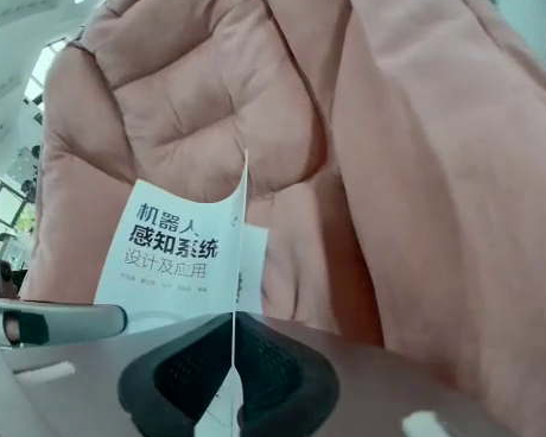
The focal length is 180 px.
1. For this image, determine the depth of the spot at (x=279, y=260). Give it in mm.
approx. 235mm
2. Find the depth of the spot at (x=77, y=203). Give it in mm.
approx. 190mm
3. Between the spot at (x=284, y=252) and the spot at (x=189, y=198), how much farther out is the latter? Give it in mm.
approx. 61mm
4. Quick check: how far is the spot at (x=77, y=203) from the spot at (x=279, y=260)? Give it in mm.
approx. 339mm
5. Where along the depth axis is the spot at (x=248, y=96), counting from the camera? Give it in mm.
approx. 232mm
